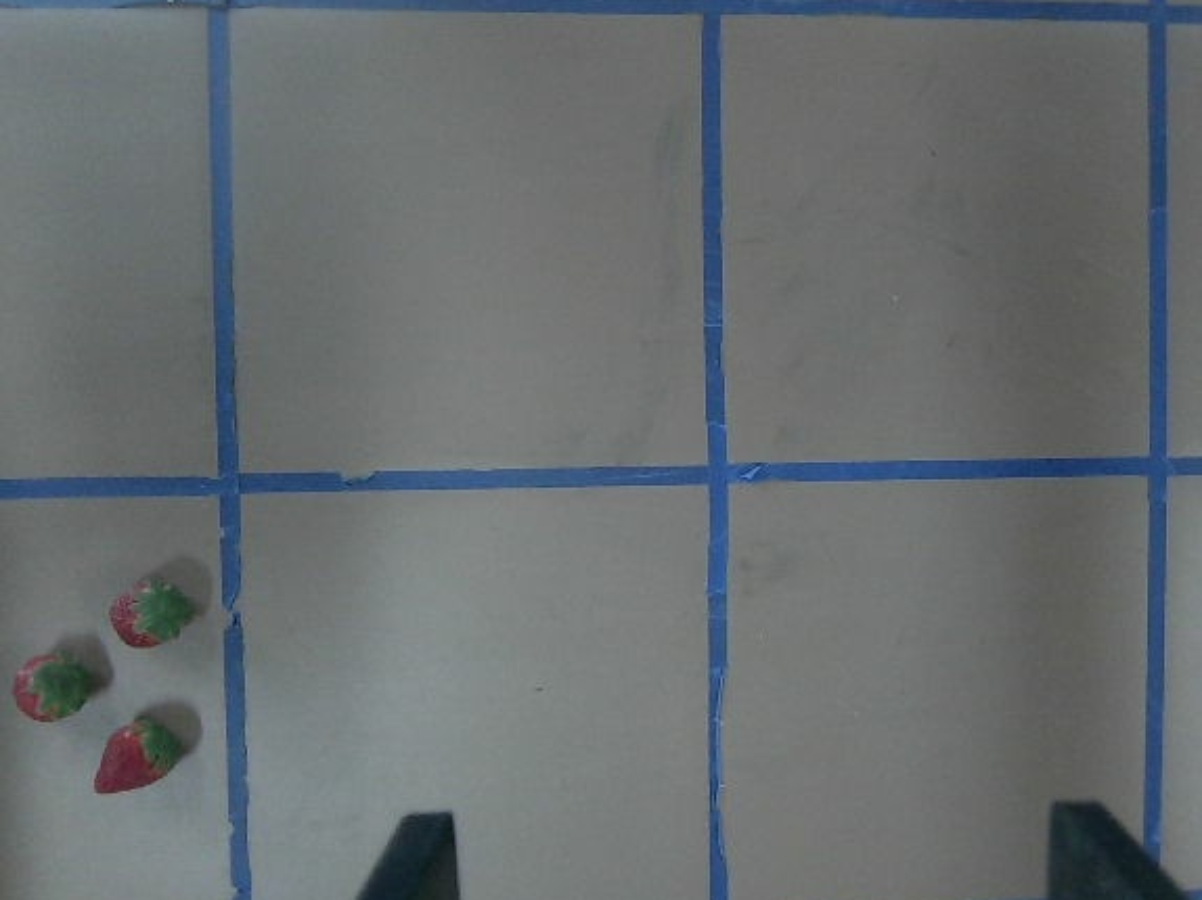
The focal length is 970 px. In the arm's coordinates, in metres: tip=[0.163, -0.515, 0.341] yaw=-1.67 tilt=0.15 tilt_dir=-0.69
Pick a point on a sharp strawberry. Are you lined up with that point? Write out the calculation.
Sharp strawberry: at (53, 685)
Where the gripper would land: (651, 605)
Offset right in the picture ≈ -0.283 m
Offset up in the picture ≈ -0.025 m
Picture right, in the arm's axes = (cos(yaw), sin(yaw)) = (cos(-1.67), sin(-1.67)) = (-0.099, -0.995)
Picture up, in the arm's axes = (-sin(yaw), cos(yaw)) = (0.995, -0.099)
Move = offset right × picture right + offset up × picture up = -0.283 × (-0.099, -0.995) + (-0.025) × (0.995, -0.099) = (0.003, 0.284) m
New position = tip + move = (0.163, -0.515) + (0.003, 0.284) = (0.166, -0.231) m
Length of the move = √(0.003² + 0.284²) = 0.284 m
Lined up (within 0.02 m)? 0.284 ≥ 0.02, so no
